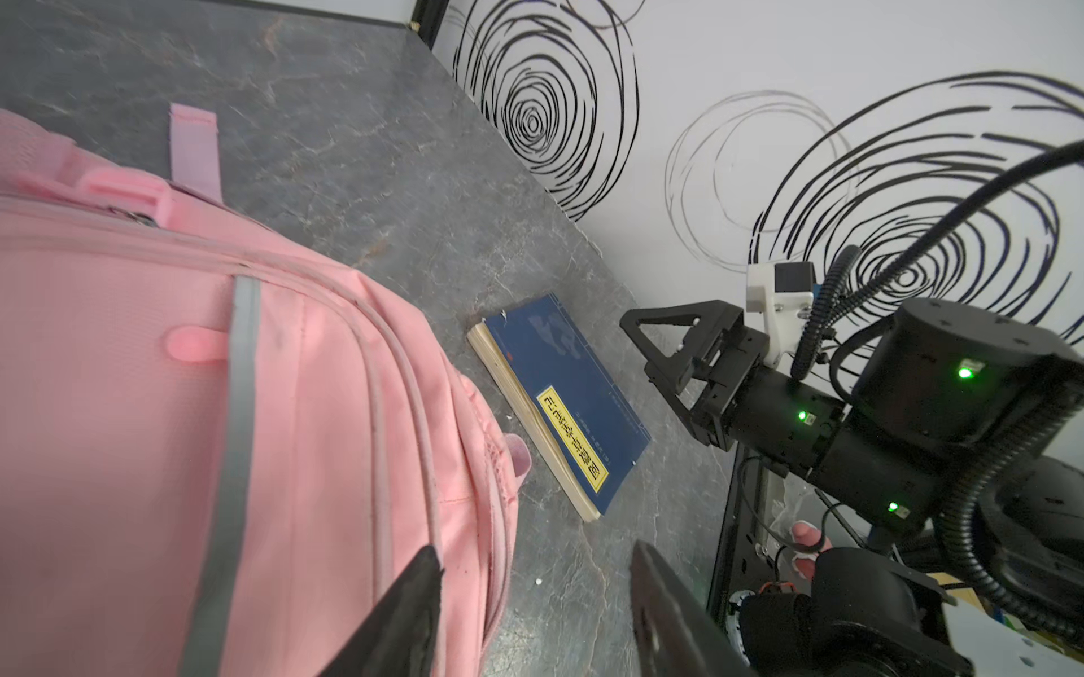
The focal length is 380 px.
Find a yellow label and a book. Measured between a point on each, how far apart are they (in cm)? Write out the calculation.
Yellow label: at (596, 473), depth ≈ 33.1 cm
Book: at (577, 417), depth ≈ 35.3 cm
Difference in the image plane ≈ 4.5 cm
Depth difference = 35.3 - 33.1 = 2.2 cm
Total distance = sqrt(difference in the image plane^2 + depth difference^2) = sqrt(4.5^2 + 2.2^2) = 5.0 cm
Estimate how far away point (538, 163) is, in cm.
59.3
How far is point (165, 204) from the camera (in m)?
0.189
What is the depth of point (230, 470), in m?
0.143
